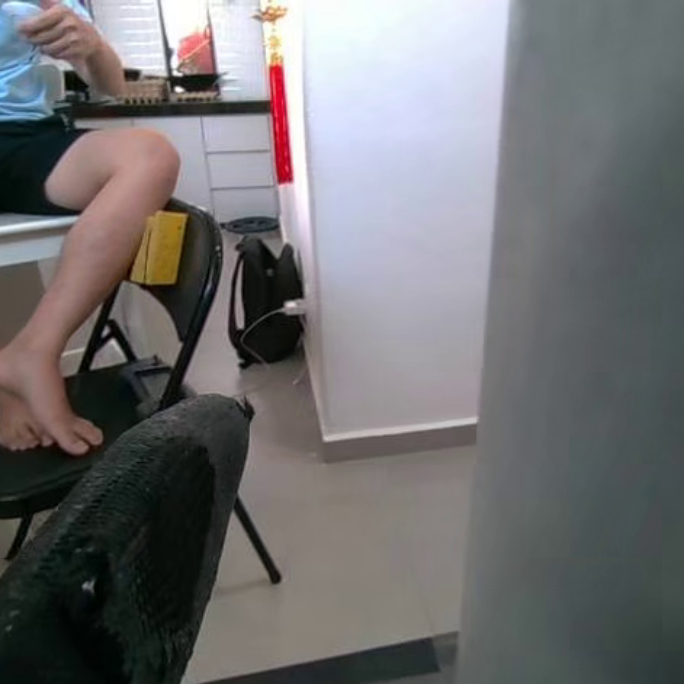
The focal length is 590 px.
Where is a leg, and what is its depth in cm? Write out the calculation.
Pixel: (116, 177)
Endpoints: (41, 423), (125, 133)
Apparent size = √((125 - 41)² + (423 - 133)²) = 302 px
Physical size ≈ 47.2 cm
Distance from the camera = focal length · physical size / apparent size = 590 · 47.2 / 302 = 92.2 cm
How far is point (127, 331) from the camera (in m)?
1.126
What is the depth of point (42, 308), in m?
0.850
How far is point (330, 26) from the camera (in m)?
1.008
